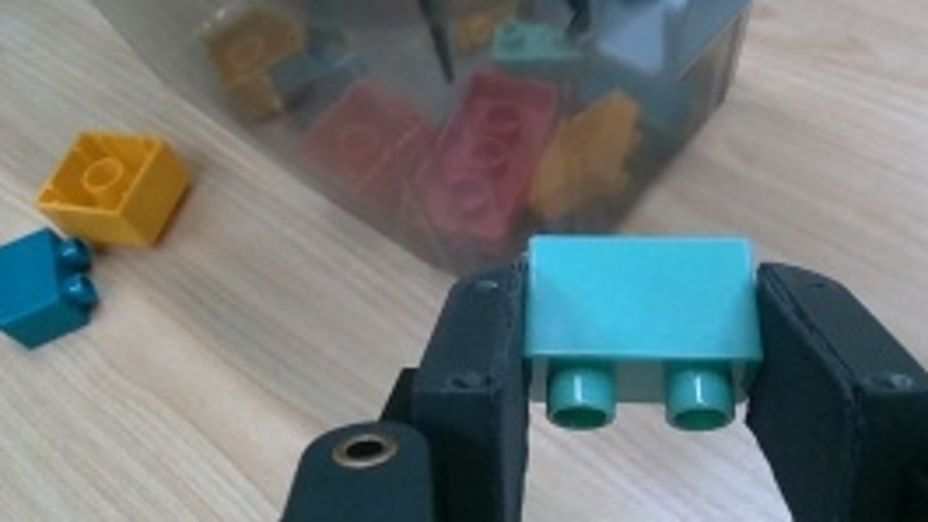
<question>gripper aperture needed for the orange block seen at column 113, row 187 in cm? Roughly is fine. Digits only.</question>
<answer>4</answer>
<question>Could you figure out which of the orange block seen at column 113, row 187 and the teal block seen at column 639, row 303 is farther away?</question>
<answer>orange block</answer>
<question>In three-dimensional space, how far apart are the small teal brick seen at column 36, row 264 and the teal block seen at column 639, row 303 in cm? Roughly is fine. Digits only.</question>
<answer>22</answer>
